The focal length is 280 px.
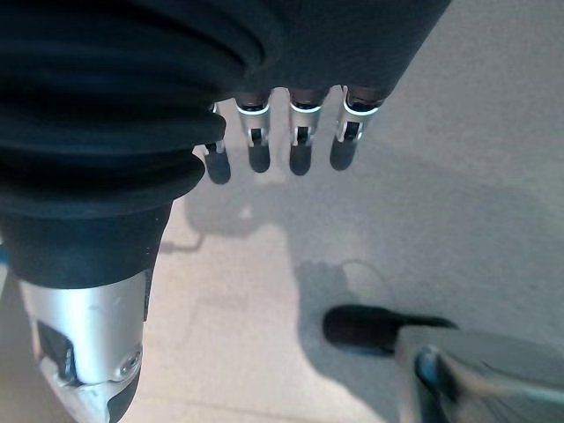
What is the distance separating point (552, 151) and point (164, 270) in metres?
0.683

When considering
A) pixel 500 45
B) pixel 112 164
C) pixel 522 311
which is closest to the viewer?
pixel 112 164

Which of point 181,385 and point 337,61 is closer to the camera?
point 337,61

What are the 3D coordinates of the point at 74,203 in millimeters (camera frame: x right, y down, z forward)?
(-44, -5, 63)

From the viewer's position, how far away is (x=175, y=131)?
65mm

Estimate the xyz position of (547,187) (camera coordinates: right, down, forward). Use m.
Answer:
(0.420, -0.057, 0.417)

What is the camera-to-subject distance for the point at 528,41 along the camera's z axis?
453 millimetres

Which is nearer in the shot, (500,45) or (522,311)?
(522,311)

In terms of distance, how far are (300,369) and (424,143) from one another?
429mm

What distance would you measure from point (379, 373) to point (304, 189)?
321 mm

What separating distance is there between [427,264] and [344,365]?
20.8 cm

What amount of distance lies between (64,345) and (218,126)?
86mm

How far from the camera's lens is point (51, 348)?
0.303ft

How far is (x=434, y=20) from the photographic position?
74 millimetres

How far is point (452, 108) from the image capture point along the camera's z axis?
464mm

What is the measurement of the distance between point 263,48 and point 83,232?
65 mm

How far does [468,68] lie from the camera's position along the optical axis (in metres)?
0.468

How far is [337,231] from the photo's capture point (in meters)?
0.479

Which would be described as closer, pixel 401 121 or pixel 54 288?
pixel 54 288

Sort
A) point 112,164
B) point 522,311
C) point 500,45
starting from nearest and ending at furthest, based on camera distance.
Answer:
point 112,164 → point 522,311 → point 500,45

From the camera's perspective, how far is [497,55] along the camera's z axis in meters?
0.461

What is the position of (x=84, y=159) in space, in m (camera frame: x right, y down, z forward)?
(-0.042, -0.015, 0.063)

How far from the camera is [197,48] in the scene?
0.186 ft
